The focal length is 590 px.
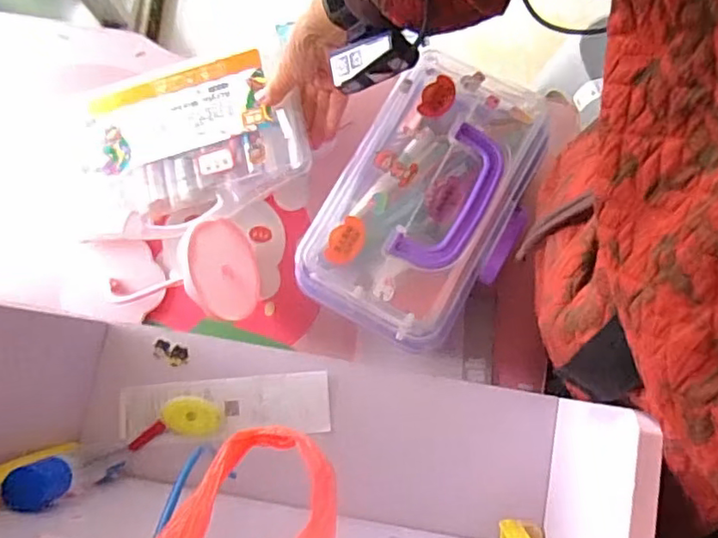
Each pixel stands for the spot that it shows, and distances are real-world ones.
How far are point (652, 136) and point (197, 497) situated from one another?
221 millimetres

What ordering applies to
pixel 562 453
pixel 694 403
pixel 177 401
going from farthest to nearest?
pixel 177 401 → pixel 562 453 → pixel 694 403

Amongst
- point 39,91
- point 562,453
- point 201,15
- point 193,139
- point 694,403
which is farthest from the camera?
point 201,15

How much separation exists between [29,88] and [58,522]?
21.03 inches

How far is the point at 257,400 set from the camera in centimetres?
48.8

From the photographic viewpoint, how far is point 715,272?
0.562 ft

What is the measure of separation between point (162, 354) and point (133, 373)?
2.9cm

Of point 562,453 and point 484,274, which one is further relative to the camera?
point 484,274

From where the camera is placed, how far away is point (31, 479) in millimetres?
373

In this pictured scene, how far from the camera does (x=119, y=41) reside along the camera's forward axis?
2.332 ft

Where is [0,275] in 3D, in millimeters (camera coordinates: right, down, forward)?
(-392, 7, 682)

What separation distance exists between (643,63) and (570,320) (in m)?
0.162

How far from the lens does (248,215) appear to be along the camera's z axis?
64.3cm

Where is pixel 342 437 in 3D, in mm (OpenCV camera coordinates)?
(-12, 133, 469)

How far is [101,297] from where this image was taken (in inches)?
25.44

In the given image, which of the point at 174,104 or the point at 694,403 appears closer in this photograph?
the point at 694,403

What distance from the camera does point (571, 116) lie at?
65.2cm

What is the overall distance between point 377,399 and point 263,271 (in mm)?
234

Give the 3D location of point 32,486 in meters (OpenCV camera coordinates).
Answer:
(-0.196, 0.131, 0.372)

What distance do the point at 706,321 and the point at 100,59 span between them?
71.5cm

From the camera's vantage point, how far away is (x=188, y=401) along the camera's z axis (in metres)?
0.487

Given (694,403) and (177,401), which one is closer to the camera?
(694,403)

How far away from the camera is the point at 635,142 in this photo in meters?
0.202
